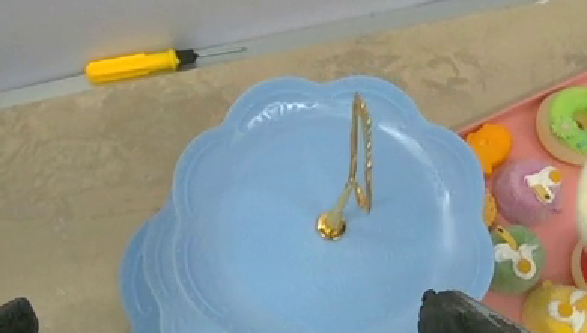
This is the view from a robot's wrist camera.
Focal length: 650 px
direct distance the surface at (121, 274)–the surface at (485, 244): 30 cm
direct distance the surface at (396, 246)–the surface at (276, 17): 35 cm
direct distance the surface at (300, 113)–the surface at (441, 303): 21 cm
